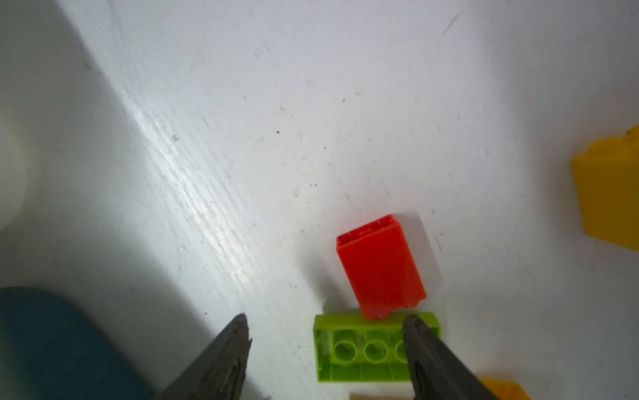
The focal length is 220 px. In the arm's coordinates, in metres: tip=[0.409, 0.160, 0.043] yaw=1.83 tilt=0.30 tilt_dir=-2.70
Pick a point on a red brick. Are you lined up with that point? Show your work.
Red brick: pixel (380, 267)
Going straight down, the gripper lands at: (323, 283)
Gap right in the image ≈ 0.027 m
Gap up in the image ≈ 0.018 m
Image right, in the arm's axes = (cos(yaw), sin(yaw)) = (cos(1.83), sin(1.83)) = (-0.256, 0.967)
Image up, in the arm's axes = (-sin(yaw), cos(yaw)) = (-0.967, -0.256)
Move = gap right × image right + gap up × image up = 0.027 × (-0.256, 0.967) + 0.018 × (-0.967, -0.256) = (-0.024, 0.022) m
Target = tip + move = (0.409, 0.160) + (-0.024, 0.022) = (0.385, 0.182) m
Distance to move = √((-0.024)² + 0.022²) = 0.033 m
Lined up (within 0.02 m)? 0.033 ≥ 0.02, so no
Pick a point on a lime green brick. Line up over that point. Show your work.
Lime green brick: pixel (363, 349)
Going straight down, the gripper lands at: (323, 283)
Gap right in the image ≈ 0.022 m
Gap up in the image ≈ -0.027 m
Image right, in the arm's axes = (cos(yaw), sin(yaw)) = (cos(1.83), sin(1.83)) = (-0.256, 0.967)
Image up, in the arm's axes = (-sin(yaw), cos(yaw)) = (-0.967, -0.256)
Move = gap right × image right + gap up × image up = 0.022 × (-0.256, 0.967) + (-0.027) × (-0.967, -0.256) = (0.020, 0.028) m
Target = tip + move = (0.409, 0.160) + (0.020, 0.028) = (0.429, 0.188) m
Distance to move = √(0.020² + 0.028²) = 0.034 m
Lined up before moving (within 0.02 m)? 0.034 ≥ 0.02, so no
